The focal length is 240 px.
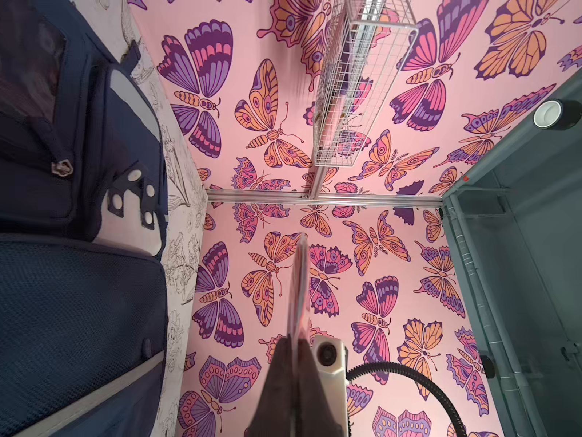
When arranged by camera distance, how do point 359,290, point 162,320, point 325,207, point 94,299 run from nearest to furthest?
point 94,299, point 162,320, point 359,290, point 325,207

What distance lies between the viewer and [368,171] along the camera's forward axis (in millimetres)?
814

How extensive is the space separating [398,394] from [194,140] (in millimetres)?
907

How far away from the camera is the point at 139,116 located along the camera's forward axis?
11.64 inches

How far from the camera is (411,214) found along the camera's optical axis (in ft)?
3.12

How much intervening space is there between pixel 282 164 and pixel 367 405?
71.6 cm

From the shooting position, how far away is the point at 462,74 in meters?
0.52

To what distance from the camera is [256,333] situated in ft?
2.52

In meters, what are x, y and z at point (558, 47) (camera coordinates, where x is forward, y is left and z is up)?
(0.480, -0.543, 0.324)

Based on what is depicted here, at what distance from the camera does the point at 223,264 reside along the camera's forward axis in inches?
33.33

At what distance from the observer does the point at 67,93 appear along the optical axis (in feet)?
0.65

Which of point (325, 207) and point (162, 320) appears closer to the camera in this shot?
point (162, 320)

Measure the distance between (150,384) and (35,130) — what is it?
0.777 ft

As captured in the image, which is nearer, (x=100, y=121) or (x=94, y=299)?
(x=94, y=299)

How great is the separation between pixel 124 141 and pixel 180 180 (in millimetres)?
361

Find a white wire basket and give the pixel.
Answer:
(361,94)

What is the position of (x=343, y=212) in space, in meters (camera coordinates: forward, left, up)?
(0.940, -0.202, 0.022)

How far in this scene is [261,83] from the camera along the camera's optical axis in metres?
0.55
